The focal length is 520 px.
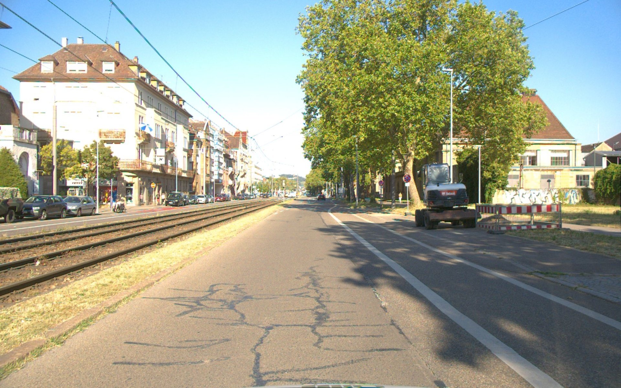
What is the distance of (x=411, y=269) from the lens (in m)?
10.9

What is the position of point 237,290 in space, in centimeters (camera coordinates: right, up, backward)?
(-123, -150, -821)

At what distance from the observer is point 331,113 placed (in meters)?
47.2

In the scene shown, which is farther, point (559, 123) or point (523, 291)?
point (559, 123)

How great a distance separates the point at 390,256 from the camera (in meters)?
13.3

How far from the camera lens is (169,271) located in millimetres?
9704

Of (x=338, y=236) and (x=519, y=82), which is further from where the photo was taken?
(x=519, y=82)

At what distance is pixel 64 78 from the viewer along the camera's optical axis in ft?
218

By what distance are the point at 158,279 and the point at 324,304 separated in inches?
124

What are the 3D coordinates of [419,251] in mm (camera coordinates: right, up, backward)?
(2977, -1653, -15007)

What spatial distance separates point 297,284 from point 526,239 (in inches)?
437

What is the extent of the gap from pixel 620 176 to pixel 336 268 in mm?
49678

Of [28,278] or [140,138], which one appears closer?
[28,278]

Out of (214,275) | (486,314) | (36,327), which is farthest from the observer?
(214,275)

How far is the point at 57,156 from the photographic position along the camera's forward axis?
51644 mm

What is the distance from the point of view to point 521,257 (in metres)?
13.0

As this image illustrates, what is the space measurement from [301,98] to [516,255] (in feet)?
103

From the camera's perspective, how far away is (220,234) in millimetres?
18172

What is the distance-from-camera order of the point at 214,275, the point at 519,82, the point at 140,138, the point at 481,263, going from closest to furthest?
the point at 214,275
the point at 481,263
the point at 519,82
the point at 140,138

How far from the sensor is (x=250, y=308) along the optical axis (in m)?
7.06

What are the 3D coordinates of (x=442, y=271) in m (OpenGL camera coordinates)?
(2.65, -1.60, -10.90)

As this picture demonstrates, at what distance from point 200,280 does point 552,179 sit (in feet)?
212

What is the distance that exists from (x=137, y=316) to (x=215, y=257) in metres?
5.77
